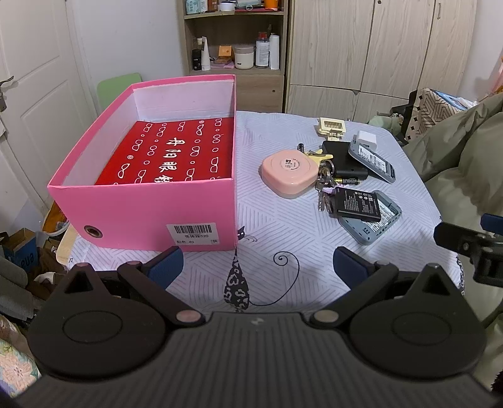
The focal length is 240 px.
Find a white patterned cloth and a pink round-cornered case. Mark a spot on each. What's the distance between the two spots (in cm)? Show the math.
White patterned cloth: at (283, 238), depth ≈ 27.8 cm
Pink round-cornered case: at (289, 173), depth ≈ 32.1 cm
Gap in the image plane ≈ 8.4 cm
Depth gap = 32.1 − 27.8 = 4.3 cm
Total distance = √(gap in the image plane² + depth gap²) = √(8.4² + 4.3²) = 9.4 cm
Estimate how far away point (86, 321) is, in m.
0.045
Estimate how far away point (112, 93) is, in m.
1.325
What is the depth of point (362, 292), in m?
0.069
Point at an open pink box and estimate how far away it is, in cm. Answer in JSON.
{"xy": [145, 217], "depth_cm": 21.1}
